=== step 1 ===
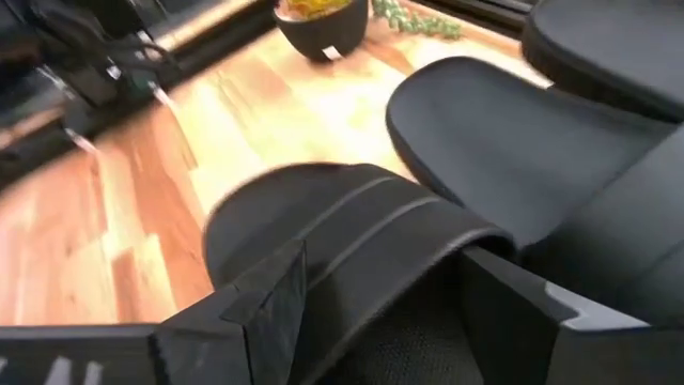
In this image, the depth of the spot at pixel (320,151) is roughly 30.3 cm.
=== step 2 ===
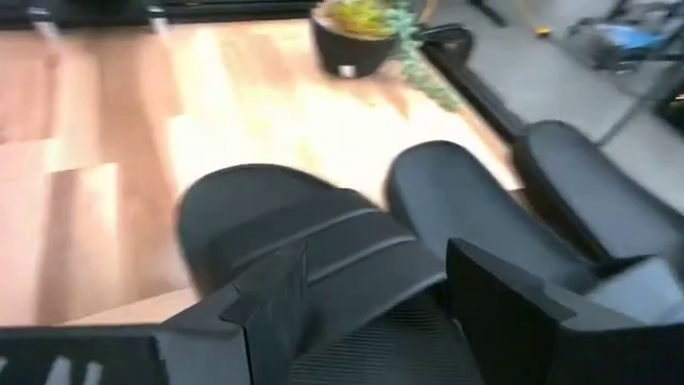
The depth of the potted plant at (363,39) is 35.1 cm.
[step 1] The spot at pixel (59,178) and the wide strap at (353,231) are 44.5 cm apart.
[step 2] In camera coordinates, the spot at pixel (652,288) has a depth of 15.5 cm.
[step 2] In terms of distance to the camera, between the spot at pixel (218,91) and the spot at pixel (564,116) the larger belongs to the spot at pixel (564,116).
